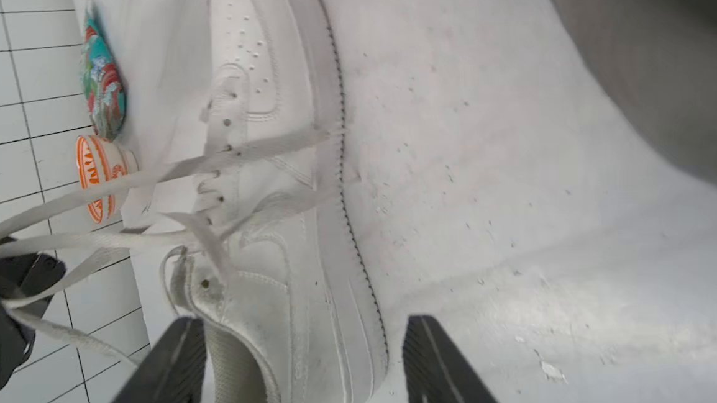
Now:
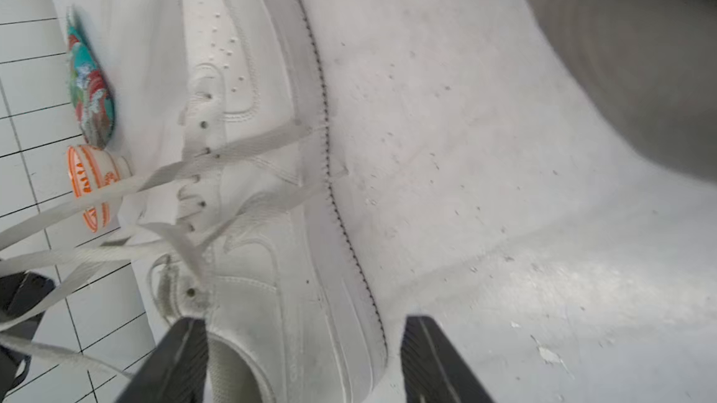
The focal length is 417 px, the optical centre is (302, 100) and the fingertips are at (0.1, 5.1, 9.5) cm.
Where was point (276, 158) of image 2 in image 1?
[293, 160]
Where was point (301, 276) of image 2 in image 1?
[310, 276]
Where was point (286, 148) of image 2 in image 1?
[304, 151]
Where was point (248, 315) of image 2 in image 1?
[259, 310]
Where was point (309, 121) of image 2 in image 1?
[327, 127]
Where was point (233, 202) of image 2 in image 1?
[250, 200]
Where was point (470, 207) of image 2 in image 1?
[481, 220]
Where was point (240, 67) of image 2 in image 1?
[266, 69]
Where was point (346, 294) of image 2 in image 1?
[352, 298]
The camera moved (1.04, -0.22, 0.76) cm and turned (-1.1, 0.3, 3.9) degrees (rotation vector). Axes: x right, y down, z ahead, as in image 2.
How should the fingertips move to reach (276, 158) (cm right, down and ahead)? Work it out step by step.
Same point in image 1: (293, 160)
Lens distortion: small
With the camera's turn undone = (293, 160) rotated by (1.1, -0.3, -3.9) degrees = (295, 152)
Shift in x = 295 - 276 = 19 px
Pixels from centre = 295 - 302 = -7 px
Depth = (focal length * move right - pixels from centre * move ahead) / shift = (417 * 1.04 - (-7) * 0.76) / 19 = (433.68 - (-5.32)) / 19 = 439 / 19 = 23.1 cm
Right of the camera ≈ -1.5 cm
Down from the camera ≈ 3.0 cm
Offset = (right, down, depth) - fingertips = (-1.5, 3.0, 23.1) - (0.1, 5.1, 9.5) = (-1.6, -2.1, 13.6) cm
Would the fingertips close on that exact spot? no
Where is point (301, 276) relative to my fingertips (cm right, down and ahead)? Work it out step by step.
Same point in image 1: (310, 276)
Lens distortion: small
With the camera's turn undone = (310, 276) rotated by (1.1, -0.3, -3.9) degrees = (319, 266)
Shift in x = 319 - 301 = 18 px
Pixels from centre = 319 - 302 = 17 px
Depth = (focal length * move right - pixels from centre * move ahead) / shift = (417 * 1.04 - 17 * 0.76) / 18 = (433.68 - 12.92) / 18 = 420.76 / 18 = 23.4 cm
Right of the camera ≈ -0.1 cm
Down from the camera ≈ 9.2 cm
Offset = (right, down, depth) - fingertips = (-0.1, 9.2, 23.4) - (0.1, 5.1, 9.5) = (-0.2, 4.1, 13.9) cm
Would the fingertips close on that exact spot? no
